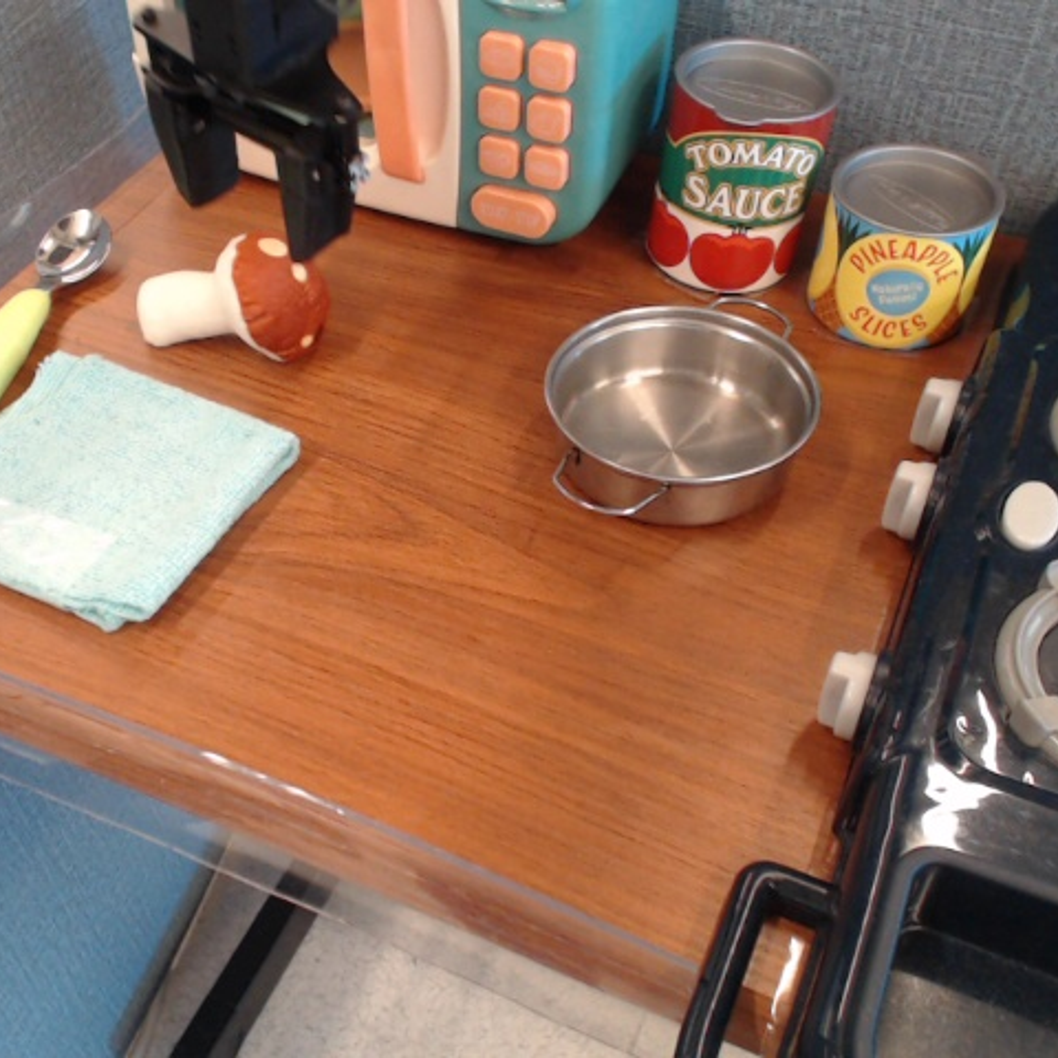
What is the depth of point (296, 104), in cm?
44.5
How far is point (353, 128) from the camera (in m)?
0.46
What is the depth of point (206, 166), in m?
0.51
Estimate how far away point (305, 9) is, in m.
0.45
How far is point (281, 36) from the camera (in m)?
0.45
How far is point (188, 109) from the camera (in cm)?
48.9
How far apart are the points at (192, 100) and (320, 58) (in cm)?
5.4
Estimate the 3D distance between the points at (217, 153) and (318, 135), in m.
0.08
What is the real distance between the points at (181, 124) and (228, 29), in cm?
6.0
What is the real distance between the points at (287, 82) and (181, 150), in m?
0.06
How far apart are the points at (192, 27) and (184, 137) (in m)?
0.05
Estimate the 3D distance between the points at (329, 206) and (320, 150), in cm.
3.5
